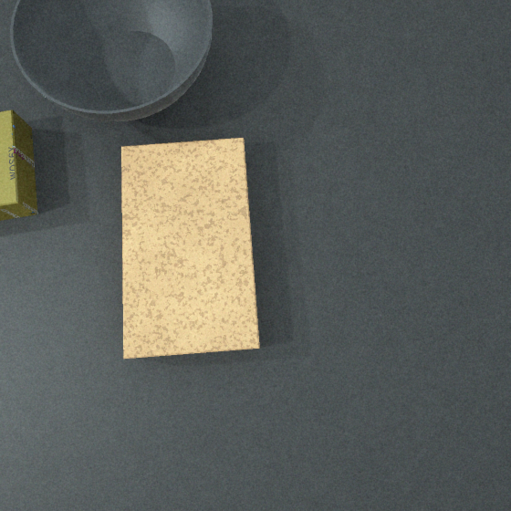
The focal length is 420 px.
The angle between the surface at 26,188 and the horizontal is 90°.
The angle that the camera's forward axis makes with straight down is 12°.
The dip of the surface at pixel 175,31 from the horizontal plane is 42°.
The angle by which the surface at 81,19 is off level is 46°.
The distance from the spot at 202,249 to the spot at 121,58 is 15.6 cm.
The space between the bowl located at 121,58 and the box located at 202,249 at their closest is 1.5 cm.
